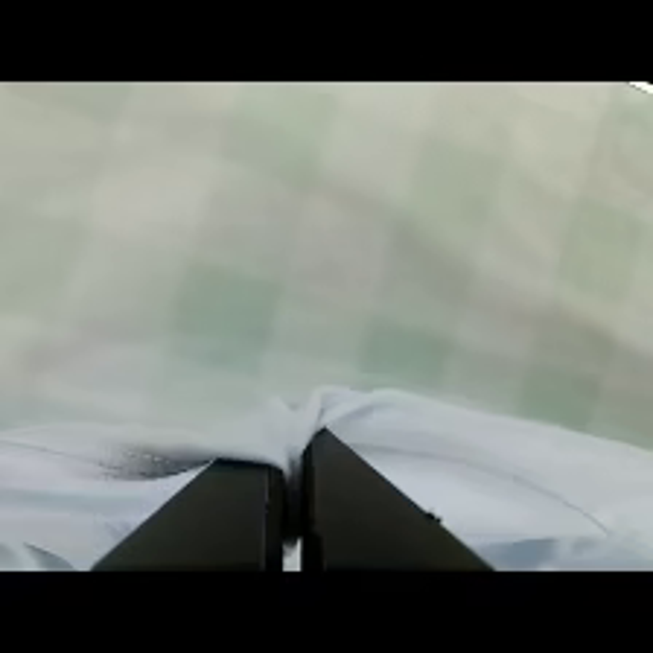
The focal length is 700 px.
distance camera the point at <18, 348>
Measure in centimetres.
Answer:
26 centimetres.
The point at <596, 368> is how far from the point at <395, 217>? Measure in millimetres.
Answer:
117 millimetres.
